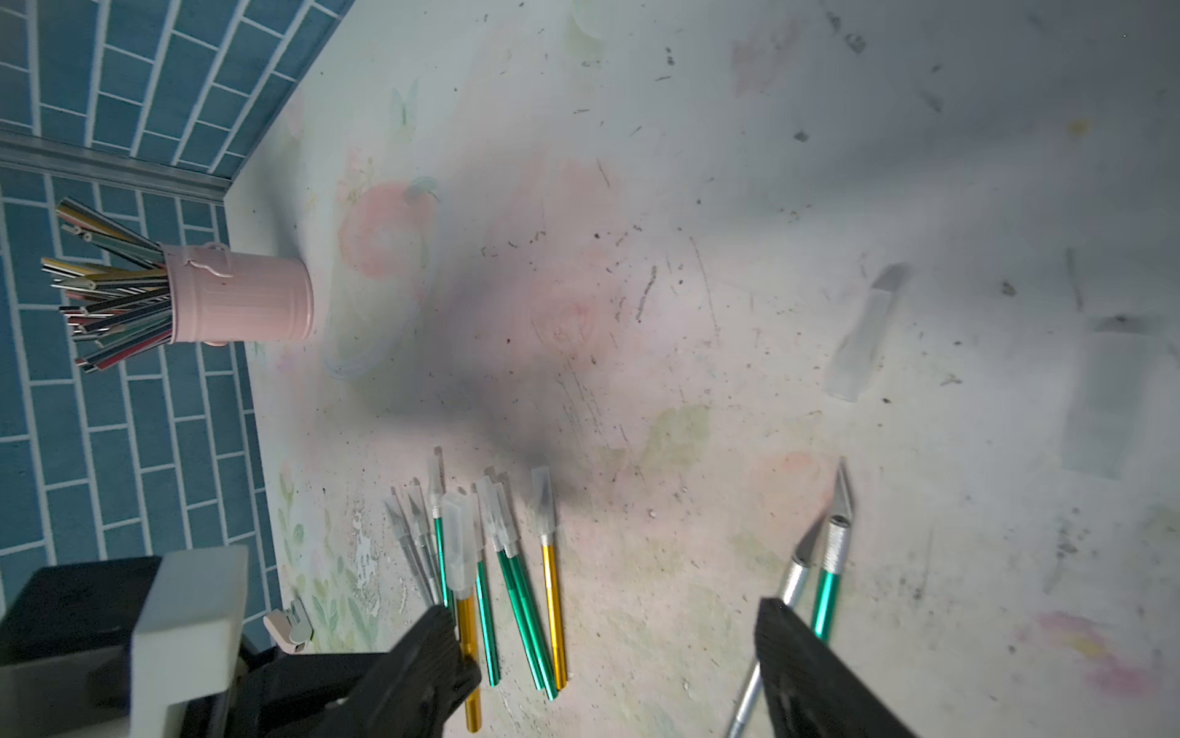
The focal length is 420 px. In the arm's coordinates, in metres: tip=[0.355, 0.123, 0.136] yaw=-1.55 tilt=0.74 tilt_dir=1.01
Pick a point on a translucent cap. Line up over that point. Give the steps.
Translucent cap: pixel (542, 485)
Spot straight below the gripper: (762, 480)
Gap right in the picture ≈ -0.135 m
Gap up in the picture ≈ -0.028 m
Picture right, in the arm's axes = (cos(yaw), sin(yaw)) = (cos(-1.55), sin(-1.55)) = (0.021, -1.000)
Picture up, in the arm's axes = (-sin(yaw), cos(yaw)) = (1.000, 0.021)
Move = gap right × picture right + gap up × picture up = -0.135 × (0.021, -1.000) + (-0.028) × (1.000, 0.021) = (-0.031, 0.134) m
Goal = tip + move = (0.355, 0.123) + (-0.031, 0.134) = (0.324, 0.257) m
Length of the move = √((-0.031)² + 0.134²) = 0.138 m
Lined up before the move (within 0.02 m)? 0.138 ≥ 0.02, so no
